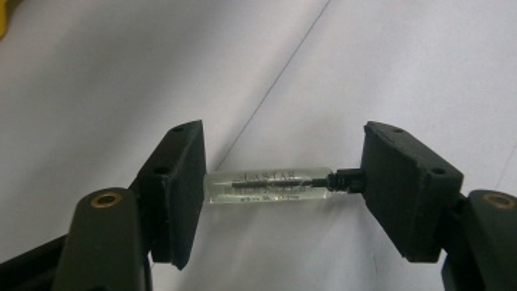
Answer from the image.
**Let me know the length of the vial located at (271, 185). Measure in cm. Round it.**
That's around 4 cm.

